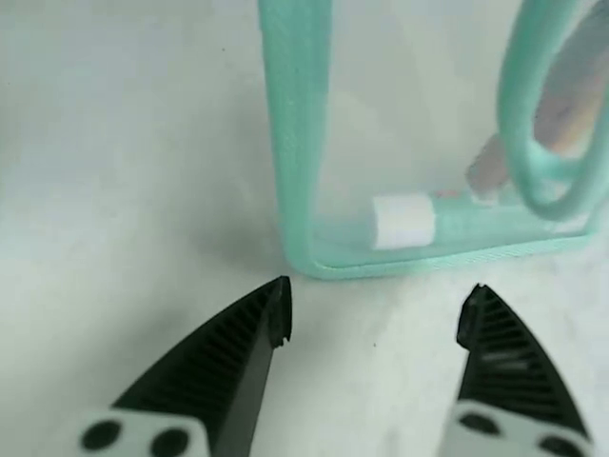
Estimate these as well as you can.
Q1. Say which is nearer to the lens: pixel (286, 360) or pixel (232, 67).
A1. Pixel (286, 360)

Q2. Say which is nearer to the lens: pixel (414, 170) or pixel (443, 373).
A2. Pixel (443, 373)

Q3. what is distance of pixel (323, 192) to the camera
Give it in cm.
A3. Approx. 19.4cm

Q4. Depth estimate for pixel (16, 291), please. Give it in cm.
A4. Approx. 16.7cm

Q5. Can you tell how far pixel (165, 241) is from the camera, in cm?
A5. Approx. 17.7cm

